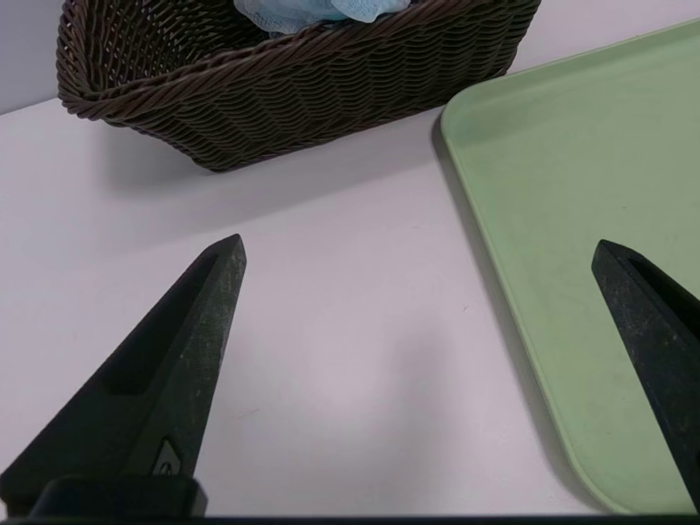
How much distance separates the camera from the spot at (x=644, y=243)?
24.1 cm.
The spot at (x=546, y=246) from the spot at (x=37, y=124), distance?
44.9 cm.
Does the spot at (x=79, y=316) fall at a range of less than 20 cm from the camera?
No.
